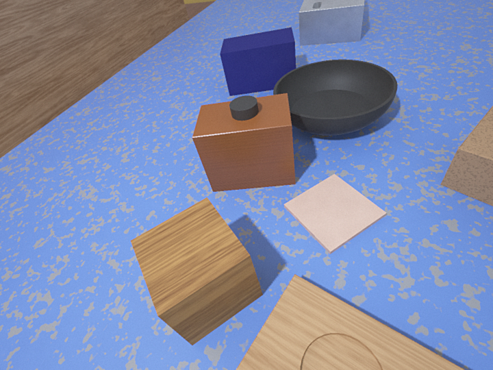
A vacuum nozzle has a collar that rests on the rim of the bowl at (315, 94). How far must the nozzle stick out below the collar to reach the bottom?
1 in
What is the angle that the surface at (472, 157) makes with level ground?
89 degrees
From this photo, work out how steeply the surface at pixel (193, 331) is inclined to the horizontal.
90 degrees
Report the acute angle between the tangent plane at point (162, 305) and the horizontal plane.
0 degrees
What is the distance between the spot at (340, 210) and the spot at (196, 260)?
5 in
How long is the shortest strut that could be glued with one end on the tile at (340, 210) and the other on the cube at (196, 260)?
2 in
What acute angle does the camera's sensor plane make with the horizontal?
45 degrees
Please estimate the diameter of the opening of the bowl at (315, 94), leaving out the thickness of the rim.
5 in
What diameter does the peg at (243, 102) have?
1 in
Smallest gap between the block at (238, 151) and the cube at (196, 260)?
2 in
